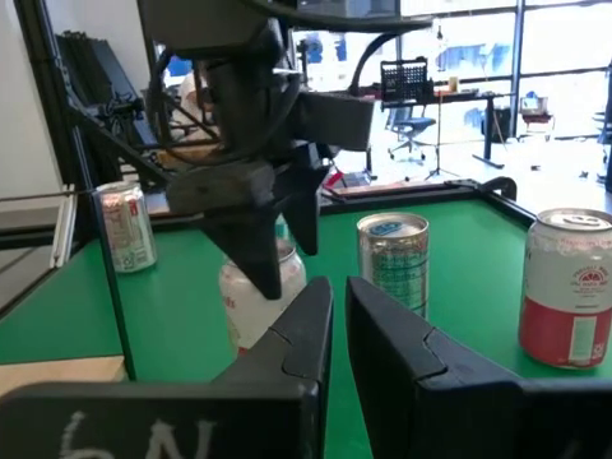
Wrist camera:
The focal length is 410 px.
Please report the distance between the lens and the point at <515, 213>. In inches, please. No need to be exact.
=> 27 in
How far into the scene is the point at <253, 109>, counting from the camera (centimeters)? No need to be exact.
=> 26 cm
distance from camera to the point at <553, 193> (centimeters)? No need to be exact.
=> 360 cm
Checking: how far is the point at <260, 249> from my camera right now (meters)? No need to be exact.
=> 0.25 m
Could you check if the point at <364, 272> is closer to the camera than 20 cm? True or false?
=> False
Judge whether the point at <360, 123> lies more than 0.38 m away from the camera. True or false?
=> False
